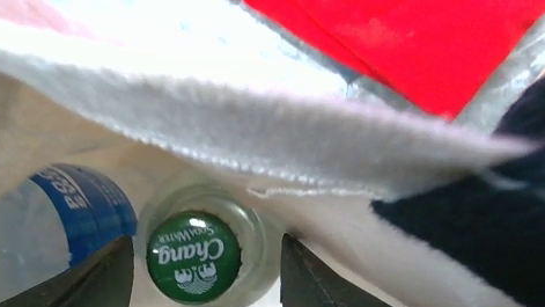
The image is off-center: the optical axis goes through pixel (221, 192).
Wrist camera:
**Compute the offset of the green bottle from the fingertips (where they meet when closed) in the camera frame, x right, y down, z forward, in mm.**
2, -3, -23

